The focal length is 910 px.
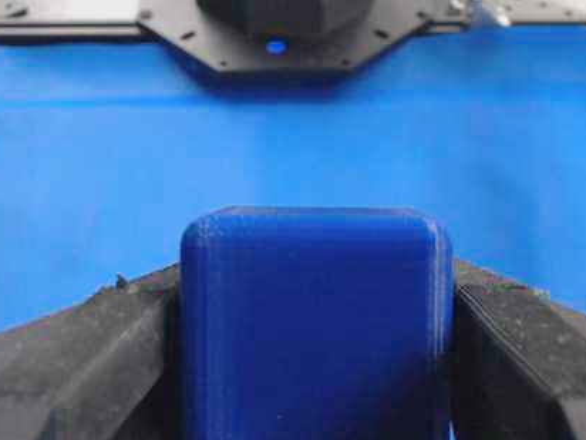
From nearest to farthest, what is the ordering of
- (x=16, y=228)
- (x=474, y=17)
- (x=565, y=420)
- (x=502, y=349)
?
1. (x=565, y=420)
2. (x=502, y=349)
3. (x=16, y=228)
4. (x=474, y=17)

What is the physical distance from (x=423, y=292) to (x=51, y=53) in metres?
0.534

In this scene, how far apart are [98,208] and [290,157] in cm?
11.6

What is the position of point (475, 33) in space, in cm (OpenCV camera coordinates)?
(11.9, -12.2, 59.2)

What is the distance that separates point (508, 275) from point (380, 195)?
0.087m

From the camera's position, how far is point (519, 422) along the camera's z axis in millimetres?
110

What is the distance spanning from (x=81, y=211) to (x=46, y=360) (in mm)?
417

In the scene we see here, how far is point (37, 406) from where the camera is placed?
92mm

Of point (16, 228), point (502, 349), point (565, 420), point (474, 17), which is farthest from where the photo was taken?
point (474, 17)

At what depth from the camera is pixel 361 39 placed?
0.582m

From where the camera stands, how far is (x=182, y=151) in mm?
545

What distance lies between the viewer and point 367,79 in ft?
1.908

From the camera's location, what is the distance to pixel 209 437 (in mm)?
110

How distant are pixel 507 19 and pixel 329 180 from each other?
0.176 metres

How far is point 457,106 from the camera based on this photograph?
0.572 m

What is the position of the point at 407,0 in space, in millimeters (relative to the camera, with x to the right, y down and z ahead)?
(77, -147, 611)

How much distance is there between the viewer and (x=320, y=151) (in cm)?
54.5

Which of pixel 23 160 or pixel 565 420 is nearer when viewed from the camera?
pixel 565 420

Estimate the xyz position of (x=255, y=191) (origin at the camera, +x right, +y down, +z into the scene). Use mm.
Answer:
(-22, -16, 521)

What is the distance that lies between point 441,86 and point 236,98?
131mm

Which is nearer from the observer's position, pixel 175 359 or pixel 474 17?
pixel 175 359

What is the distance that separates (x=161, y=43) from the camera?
1.952 ft

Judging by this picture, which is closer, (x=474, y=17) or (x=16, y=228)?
(x=16, y=228)
